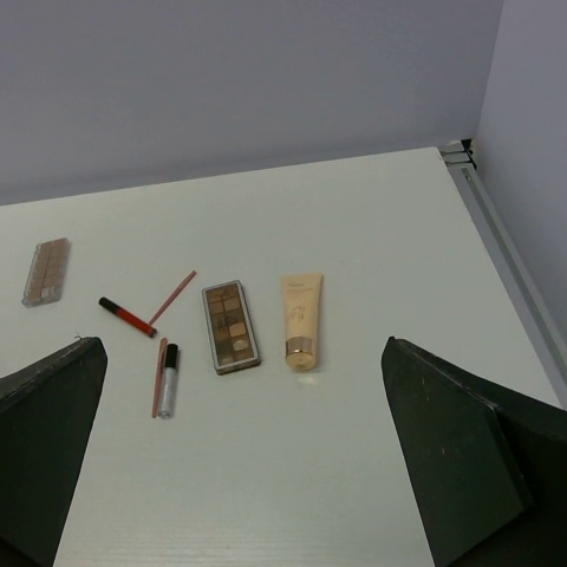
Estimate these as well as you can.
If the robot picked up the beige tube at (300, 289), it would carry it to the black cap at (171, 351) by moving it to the left in the frame.
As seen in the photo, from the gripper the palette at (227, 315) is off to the left.
